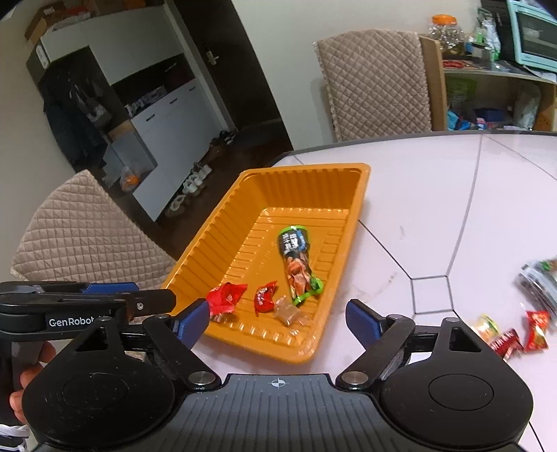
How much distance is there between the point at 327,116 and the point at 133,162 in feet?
5.57

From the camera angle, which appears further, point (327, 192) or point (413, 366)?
point (327, 192)

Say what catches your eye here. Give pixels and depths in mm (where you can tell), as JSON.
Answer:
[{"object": "orange plastic tray", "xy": [306, 169], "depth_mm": 376}, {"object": "clear-wrapped sweet", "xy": [287, 309]}]

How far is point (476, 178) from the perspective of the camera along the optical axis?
0.33 meters

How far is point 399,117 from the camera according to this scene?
3.040 feet

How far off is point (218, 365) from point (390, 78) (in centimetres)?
110.2

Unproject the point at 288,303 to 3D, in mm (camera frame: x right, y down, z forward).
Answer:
(12, 73, 296)

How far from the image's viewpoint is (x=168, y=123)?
213.3cm

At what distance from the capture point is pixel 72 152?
1448 mm

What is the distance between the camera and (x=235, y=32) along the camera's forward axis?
6.904ft

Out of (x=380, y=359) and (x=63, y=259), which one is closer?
(x=380, y=359)

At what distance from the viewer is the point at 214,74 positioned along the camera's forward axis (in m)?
2.57

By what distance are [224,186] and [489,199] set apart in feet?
6.82

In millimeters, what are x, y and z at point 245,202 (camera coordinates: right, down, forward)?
(-54, -63, 421)

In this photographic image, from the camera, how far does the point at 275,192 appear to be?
16.72 inches

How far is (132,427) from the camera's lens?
0.115ft

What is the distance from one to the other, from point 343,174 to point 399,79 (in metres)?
0.82

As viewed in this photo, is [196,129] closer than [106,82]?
No
